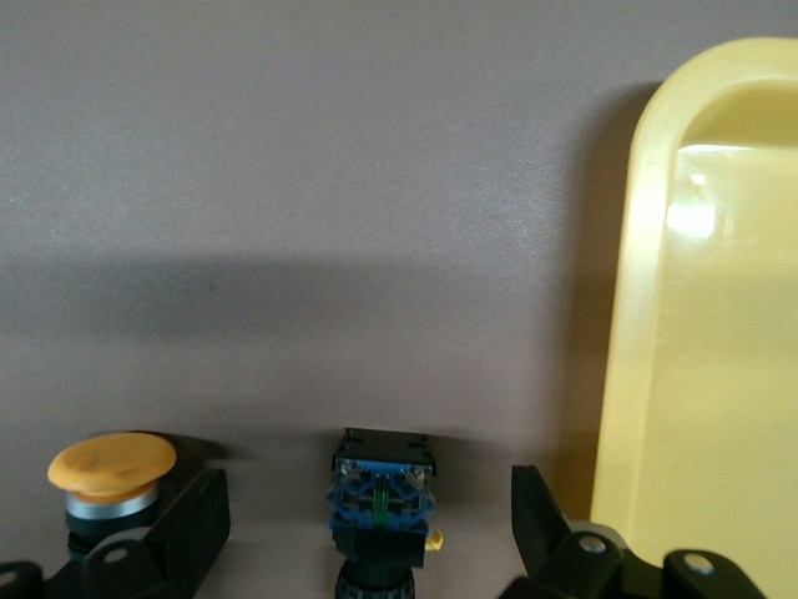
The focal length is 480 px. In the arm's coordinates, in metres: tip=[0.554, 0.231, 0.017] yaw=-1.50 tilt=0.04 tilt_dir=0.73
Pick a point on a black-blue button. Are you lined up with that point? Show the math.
Black-blue button: pixel (380, 493)
Going straight down, the gripper lands at: (370, 477)
Gap right in the image ~ 0.004 m
Gap up in the image ~ -0.004 m
Image right, in the arm's axes = (cos(yaw), sin(yaw)) = (cos(-1.50), sin(-1.50)) = (0.071, -0.997)
Image up, in the arm's axes = (-sin(yaw), cos(yaw)) = (0.997, 0.071)
Move = gap right * image right + gap up * image up = 0.004 * (0.071, -0.997) + (-0.004) * (0.997, 0.071) = (-0.004, -0.004) m
Goal = tip + move = (0.554, 0.231) + (-0.004, -0.004) = (0.550, 0.227) m
Distance to move = sqrt((-0.004)**2 + (-0.004)**2) = 0.006 m
Lined up (within 0.02 m)? 0.006 < 0.02, so yes
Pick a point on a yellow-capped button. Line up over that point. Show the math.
Yellow-capped button: pixel (110, 466)
Going straight down, the gripper lands at: (370, 477)
Gap right in the image ~ -0.088 m
Gap up in the image ~ 0.005 m
Image right, in the arm's axes = (cos(yaw), sin(yaw)) = (cos(-1.50), sin(-1.50)) = (0.071, -0.997)
Image up, in the arm's axes = (-sin(yaw), cos(yaw)) = (0.997, 0.071)
Move = gap right * image right + gap up * image up = -0.088 * (0.071, -0.997) + 0.005 * (0.997, 0.071) = (-0.001, 0.088) m
Goal = tip + move = (0.554, 0.231) + (-0.001, 0.088) = (0.553, 0.319) m
Distance to move = sqrt((-0.001)**2 + 0.088**2) = 0.088 m
Lined up before the move (within 0.02 m)? 0.088 >= 0.02, so no
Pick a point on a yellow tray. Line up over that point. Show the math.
Yellow tray: pixel (697, 374)
Going straight down, the gripper lands at: (370, 477)
Gap right in the image ~ 0.123 m
Gap up in the image ~ 0.027 m
Image right, in the arm's axes = (cos(yaw), sin(yaw)) = (cos(-1.50), sin(-1.50)) = (0.071, -0.997)
Image up, in the arm's axes = (-sin(yaw), cos(yaw)) = (0.997, 0.071)
Move = gap right * image right + gap up * image up = 0.123 * (0.071, -0.997) + 0.027 * (0.997, 0.071) = (0.036, -0.121) m
Goal = tip + move = (0.554, 0.231) + (0.036, -0.121) = (0.590, 0.110) m
Distance to move = sqrt(0.036**2 + (-0.121)**2) = 0.126 m
Lined up before the move (within 0.02 m)? 0.126 >= 0.02, so no
